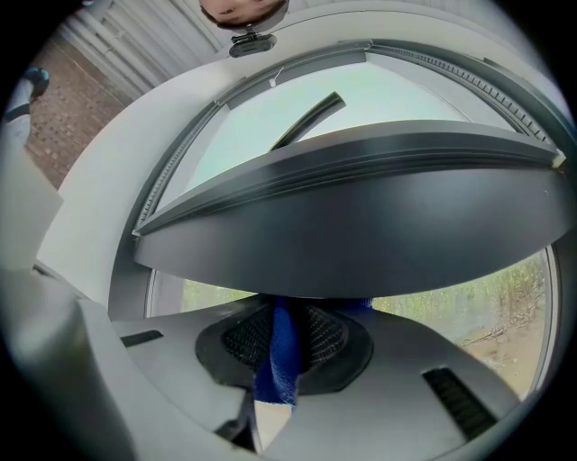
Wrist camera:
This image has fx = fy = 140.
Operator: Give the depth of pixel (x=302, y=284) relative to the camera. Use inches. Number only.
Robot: 3.4
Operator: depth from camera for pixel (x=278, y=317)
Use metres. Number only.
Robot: 0.100
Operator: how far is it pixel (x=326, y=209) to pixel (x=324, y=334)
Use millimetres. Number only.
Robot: 88
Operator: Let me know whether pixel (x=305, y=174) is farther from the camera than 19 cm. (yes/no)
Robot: No
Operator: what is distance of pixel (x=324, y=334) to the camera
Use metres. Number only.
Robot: 0.076
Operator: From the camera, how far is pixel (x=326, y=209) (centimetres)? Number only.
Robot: 9.6
